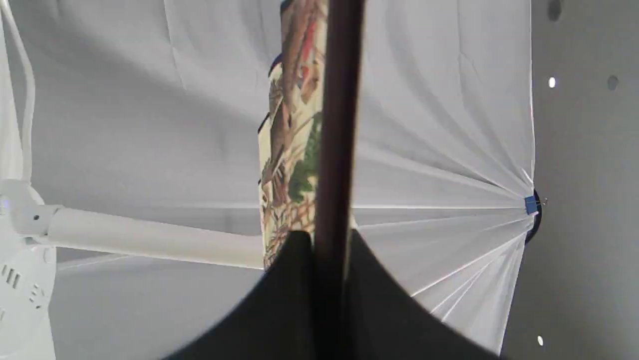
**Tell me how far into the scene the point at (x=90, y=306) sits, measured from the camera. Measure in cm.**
118.3 cm

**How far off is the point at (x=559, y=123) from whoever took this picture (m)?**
2.353 m

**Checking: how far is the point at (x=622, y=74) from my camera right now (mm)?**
2019 mm

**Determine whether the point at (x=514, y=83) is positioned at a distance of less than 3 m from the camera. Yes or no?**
Yes

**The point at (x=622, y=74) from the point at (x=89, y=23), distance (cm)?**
213.1 cm

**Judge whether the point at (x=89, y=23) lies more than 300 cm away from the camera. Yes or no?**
No

